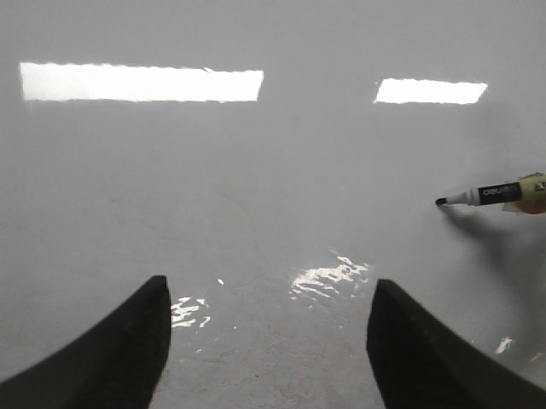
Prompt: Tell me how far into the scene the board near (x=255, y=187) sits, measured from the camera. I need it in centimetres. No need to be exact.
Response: approx. 26 cm

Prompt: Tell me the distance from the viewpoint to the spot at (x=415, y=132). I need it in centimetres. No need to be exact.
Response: approx. 33 cm

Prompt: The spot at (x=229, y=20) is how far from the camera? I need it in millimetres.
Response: approx. 272 mm

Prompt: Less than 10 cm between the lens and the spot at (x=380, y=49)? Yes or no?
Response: no

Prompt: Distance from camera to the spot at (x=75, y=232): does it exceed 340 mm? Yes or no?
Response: no

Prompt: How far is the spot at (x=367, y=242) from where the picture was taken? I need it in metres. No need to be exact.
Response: approx. 0.28 m

